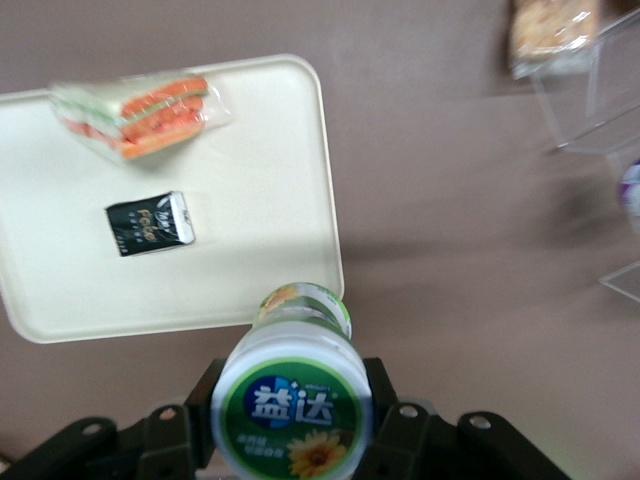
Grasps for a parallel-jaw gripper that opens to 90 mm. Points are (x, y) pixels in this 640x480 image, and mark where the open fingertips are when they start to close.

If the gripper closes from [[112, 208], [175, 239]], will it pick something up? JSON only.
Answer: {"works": false, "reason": "finger_hits_object"}

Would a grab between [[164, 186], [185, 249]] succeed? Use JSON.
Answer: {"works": true}

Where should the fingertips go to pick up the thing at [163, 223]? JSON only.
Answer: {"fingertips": [[151, 183], [152, 260]]}

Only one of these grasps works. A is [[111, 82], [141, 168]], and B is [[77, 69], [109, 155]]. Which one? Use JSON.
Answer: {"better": "A", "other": "slips"}

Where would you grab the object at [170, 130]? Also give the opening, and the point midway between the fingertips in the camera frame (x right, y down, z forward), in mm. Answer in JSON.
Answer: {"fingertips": [[101, 79], [135, 173]], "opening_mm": 81, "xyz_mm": [-176, -97, 327]}

